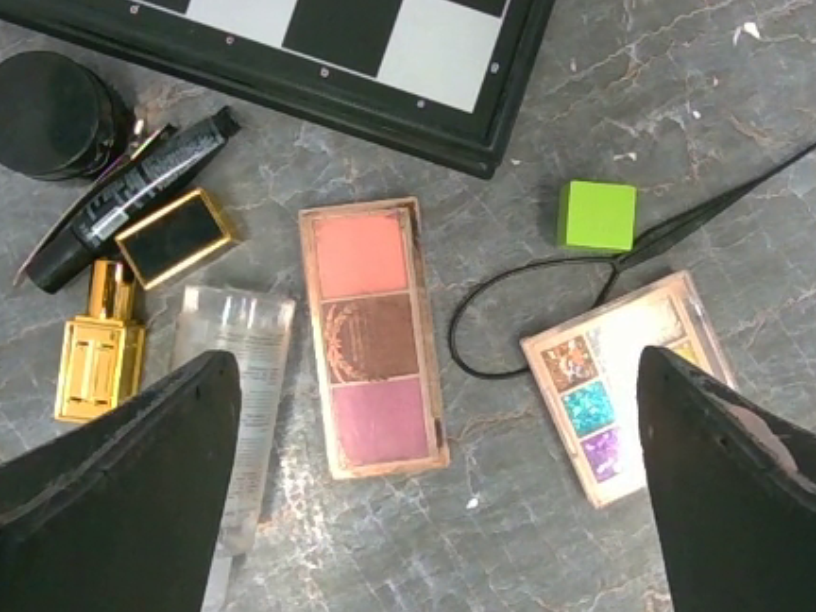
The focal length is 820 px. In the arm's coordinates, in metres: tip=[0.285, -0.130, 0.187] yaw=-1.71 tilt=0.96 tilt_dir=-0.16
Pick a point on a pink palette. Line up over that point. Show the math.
Pink palette: pixel (357, 237)
Spot straight below the gripper: (429, 350)
Gap right in the image ≈ -0.027 m
Gap up in the image ≈ 0.044 m
Image right, in the arm's axes = (cos(yaw), sin(yaw)) = (cos(-1.71), sin(-1.71)) = (-0.139, -0.990)
Image up, in the arm's axes = (-sin(yaw), cos(yaw)) = (0.990, -0.139)
Move = gap right × image right + gap up × image up = -0.027 × (-0.139, -0.990) + 0.044 × (0.990, -0.139) = (0.047, 0.021) m
Goal = tip + move = (0.285, -0.130) + (0.047, 0.021) = (0.332, -0.109) m
Length of the move = √(0.047² + 0.021²) = 0.051 m
Lined up before the move (within 0.02 m)? 0.051 ≥ 0.02, so no
